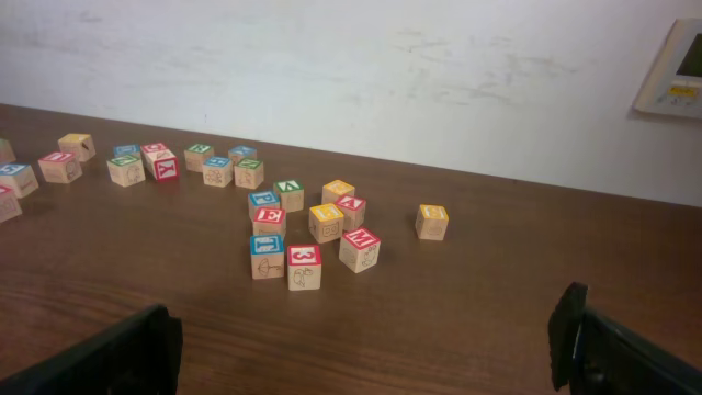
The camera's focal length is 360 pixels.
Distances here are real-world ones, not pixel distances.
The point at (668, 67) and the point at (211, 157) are 656 mm apart.
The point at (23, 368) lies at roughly 247 mm from the camera.
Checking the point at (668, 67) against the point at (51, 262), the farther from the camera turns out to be the point at (668, 67).
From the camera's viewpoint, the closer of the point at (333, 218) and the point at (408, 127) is the point at (333, 218).
